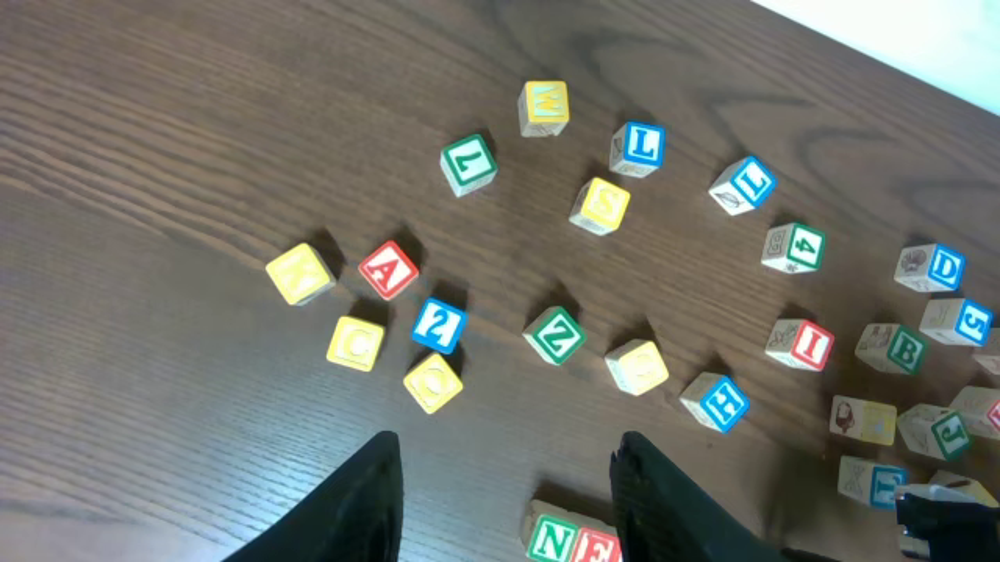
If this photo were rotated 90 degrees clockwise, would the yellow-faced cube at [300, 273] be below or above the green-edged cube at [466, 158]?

above

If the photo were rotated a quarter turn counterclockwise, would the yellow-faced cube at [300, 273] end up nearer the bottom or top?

bottom

